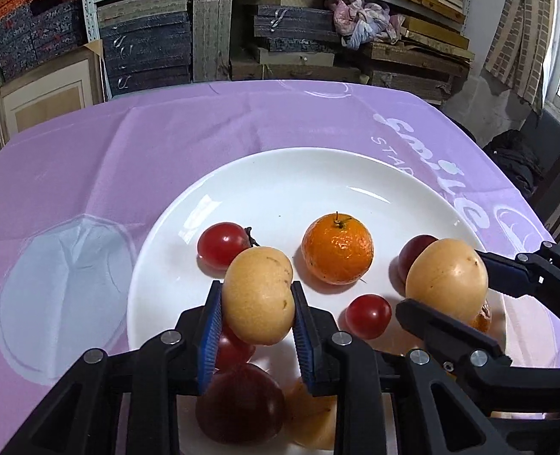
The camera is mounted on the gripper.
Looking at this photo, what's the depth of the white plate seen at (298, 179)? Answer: 22.4cm.
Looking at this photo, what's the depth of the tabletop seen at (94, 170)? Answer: 24.7cm.
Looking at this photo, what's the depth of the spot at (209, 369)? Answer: 7.3cm.
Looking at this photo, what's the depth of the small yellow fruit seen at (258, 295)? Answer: 9.9cm.
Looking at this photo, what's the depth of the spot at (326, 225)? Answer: 15.9cm.
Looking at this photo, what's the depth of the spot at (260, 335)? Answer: 9.7cm.
